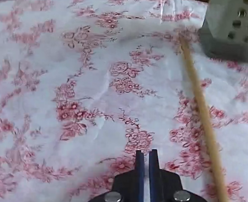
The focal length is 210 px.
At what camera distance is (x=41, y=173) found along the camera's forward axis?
0.411 ft

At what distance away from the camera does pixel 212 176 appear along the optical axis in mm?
125

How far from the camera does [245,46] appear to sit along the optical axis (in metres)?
0.188

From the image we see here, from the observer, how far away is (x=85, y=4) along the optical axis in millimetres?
274

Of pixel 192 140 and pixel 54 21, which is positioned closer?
pixel 192 140

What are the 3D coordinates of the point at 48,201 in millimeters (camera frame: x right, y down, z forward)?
(-50, 63, 114)

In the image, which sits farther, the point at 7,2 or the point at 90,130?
the point at 7,2

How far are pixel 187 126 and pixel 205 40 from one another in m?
0.114

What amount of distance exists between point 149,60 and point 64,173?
13.0cm

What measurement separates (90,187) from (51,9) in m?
0.252

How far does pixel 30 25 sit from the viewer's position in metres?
0.241

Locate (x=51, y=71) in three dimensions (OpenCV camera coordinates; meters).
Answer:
(-0.069, -0.028, 0.185)

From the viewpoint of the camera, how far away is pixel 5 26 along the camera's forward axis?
242mm

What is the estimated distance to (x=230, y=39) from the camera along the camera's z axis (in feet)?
0.609

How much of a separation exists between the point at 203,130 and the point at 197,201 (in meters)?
0.087

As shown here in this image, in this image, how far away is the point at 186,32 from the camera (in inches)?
9.17

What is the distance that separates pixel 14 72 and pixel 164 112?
15.0 cm

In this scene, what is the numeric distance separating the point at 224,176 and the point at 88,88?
5.00 inches

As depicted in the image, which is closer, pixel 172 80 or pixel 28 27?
pixel 172 80

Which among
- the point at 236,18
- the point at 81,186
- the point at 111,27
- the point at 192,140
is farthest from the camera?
the point at 111,27

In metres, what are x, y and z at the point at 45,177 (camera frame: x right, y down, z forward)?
(-0.054, 0.050, 0.124)

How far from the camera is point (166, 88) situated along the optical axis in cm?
17.5

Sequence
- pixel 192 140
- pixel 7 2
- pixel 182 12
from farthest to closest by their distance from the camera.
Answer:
pixel 7 2 → pixel 182 12 → pixel 192 140
